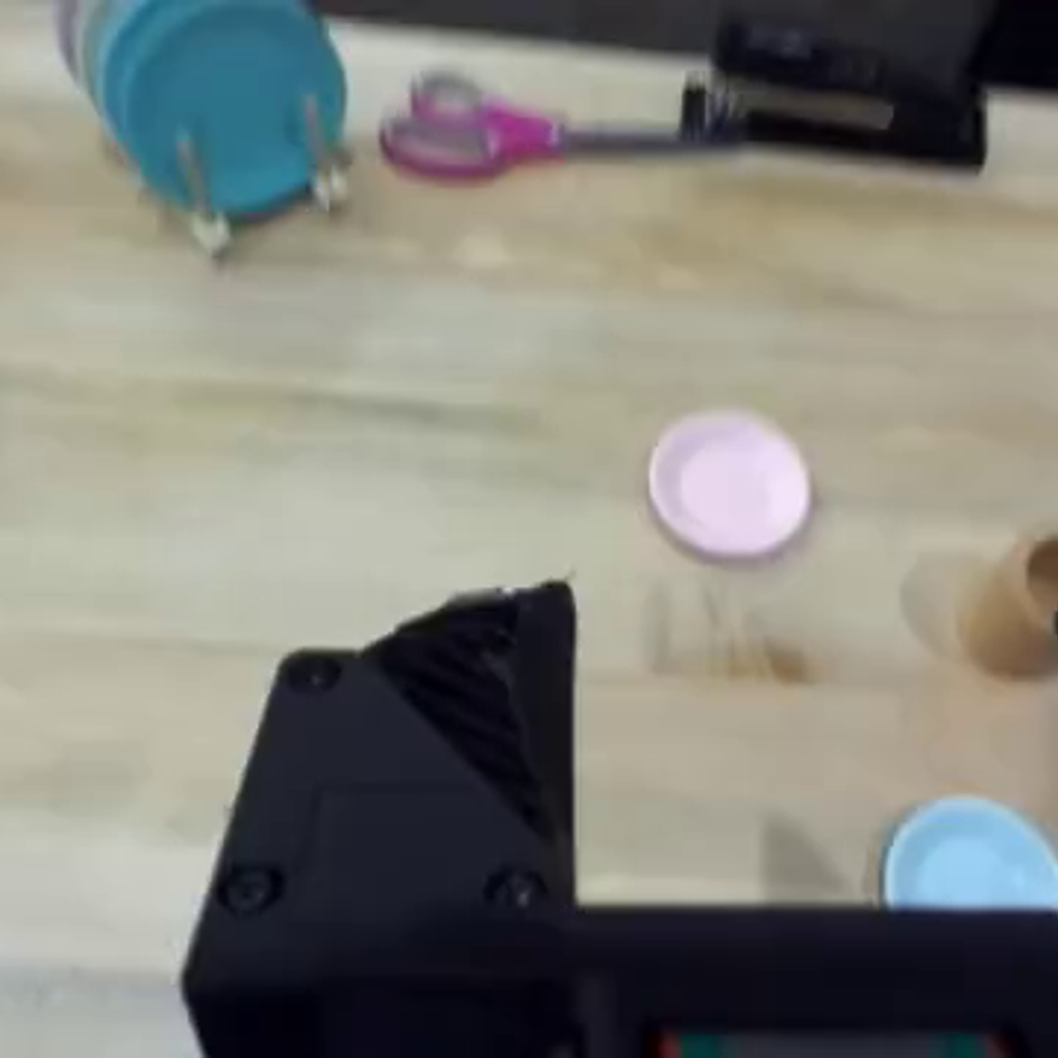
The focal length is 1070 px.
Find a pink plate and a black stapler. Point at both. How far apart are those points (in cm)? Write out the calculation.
Pink plate: at (727, 474), depth ≈ 52.9 cm
Black stapler: at (800, 89), depth ≈ 60.6 cm
Difference in the image plane ≈ 22.8 cm
Depth difference = 60.6 - 52.9 = 7.7 cm
Distance = √(difference in the image plane² + depth difference²) = √(22.8² + 7.7²) = 24.1 cm
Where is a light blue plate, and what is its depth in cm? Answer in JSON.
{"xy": [971, 856], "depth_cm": 45.8}
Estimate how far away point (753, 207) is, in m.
0.617
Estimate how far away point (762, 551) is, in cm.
50.4
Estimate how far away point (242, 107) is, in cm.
52.8
